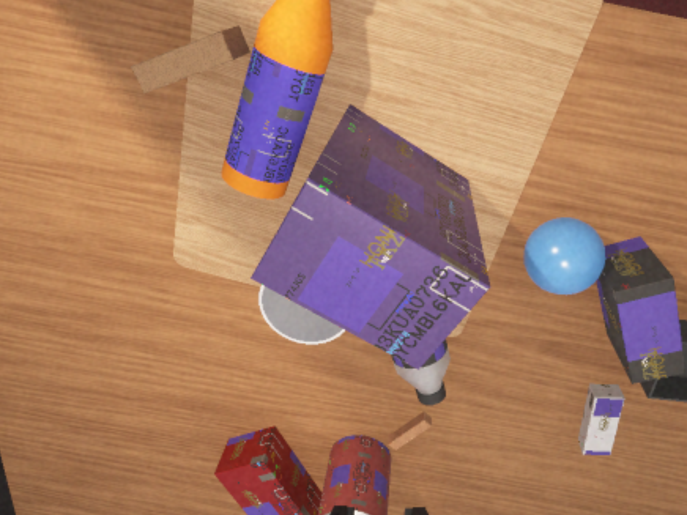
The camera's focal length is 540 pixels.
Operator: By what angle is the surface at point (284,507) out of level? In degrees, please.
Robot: 1 degree
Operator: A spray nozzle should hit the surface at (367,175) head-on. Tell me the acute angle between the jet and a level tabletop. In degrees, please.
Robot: 0 degrees
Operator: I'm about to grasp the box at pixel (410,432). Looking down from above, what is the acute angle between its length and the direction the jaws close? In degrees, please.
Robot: 47 degrees
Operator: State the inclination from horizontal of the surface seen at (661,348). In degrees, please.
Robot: 0 degrees
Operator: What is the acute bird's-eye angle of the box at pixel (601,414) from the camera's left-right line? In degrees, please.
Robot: 86 degrees
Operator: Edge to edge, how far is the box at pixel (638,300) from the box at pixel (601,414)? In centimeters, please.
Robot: 6.4 cm
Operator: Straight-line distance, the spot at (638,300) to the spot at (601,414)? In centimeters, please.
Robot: 18.4 cm
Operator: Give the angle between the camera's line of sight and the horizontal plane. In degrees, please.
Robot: 61 degrees
